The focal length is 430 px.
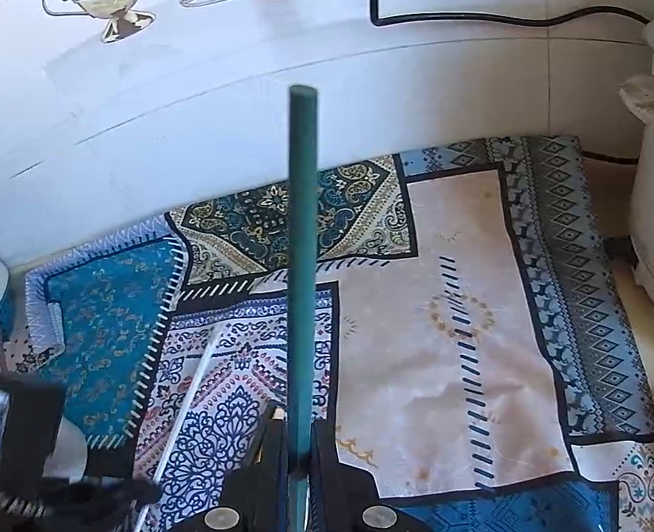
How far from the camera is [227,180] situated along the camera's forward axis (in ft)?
1.403

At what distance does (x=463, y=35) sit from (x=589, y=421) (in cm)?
30.9

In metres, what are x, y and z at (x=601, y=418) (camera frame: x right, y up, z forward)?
(0.193, -0.096, 0.239)

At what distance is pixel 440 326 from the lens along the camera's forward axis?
13.08 inches

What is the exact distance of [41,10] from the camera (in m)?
0.277

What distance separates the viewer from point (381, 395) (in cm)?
30.3

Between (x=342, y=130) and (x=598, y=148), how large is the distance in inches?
10.25

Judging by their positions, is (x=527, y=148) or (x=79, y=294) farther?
(x=79, y=294)

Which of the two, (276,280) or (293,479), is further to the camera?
(276,280)

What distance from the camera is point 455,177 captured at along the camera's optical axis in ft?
1.296

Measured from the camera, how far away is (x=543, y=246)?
1.165ft

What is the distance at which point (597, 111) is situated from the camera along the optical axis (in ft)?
1.102

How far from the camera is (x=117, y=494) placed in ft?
0.794

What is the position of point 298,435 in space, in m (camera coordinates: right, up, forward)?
(-0.007, -0.042, 0.100)

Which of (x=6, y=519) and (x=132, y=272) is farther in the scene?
(x=132, y=272)

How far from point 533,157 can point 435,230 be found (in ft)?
0.403

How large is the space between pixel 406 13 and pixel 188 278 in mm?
342
